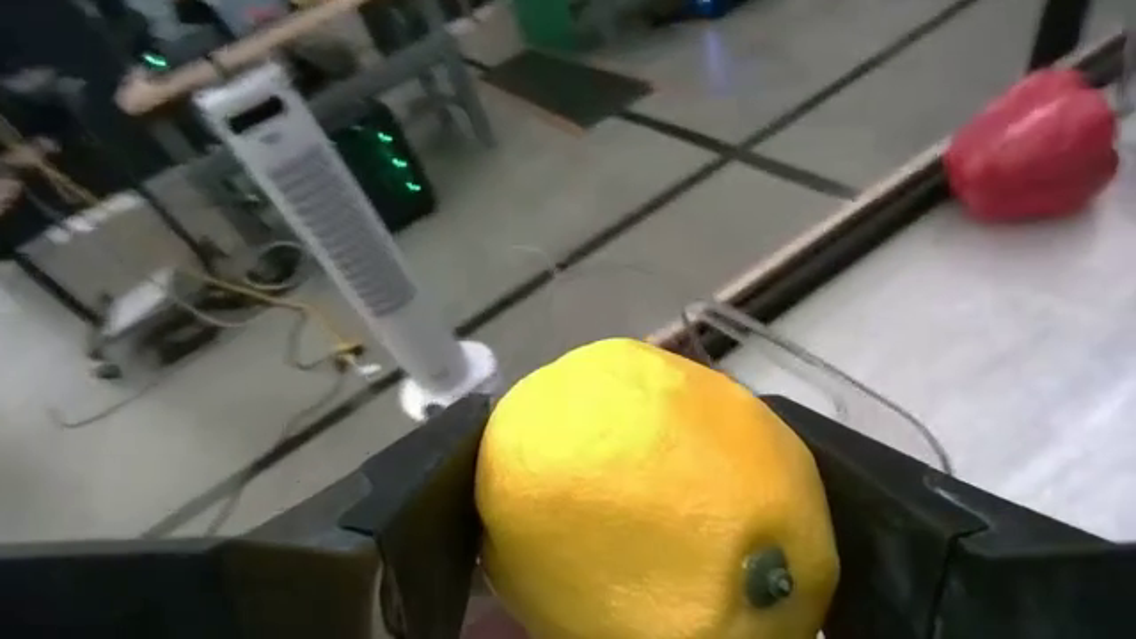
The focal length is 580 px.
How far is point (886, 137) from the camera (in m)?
1.925
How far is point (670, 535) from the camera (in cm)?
6.9
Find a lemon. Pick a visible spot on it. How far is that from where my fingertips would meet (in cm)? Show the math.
Where the fingertips would meet: pixel (627, 425), depth ~ 11.0 cm
Lemon: pixel (652, 506), depth ~ 7.0 cm
Ahead = object depth - fingertip depth = 7.0 - 11.0 = -4.0 cm
Right of the fingertips ~ -0.1 cm
Down from the fingertips ~ 0.3 cm
Total distance = sqrt(ahead**2 + right**2 + down**2) = sqrt((-4.0)**2 + (-0.1)**2 + 0.3**2) = 4.0 cm
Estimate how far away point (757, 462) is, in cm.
7.4
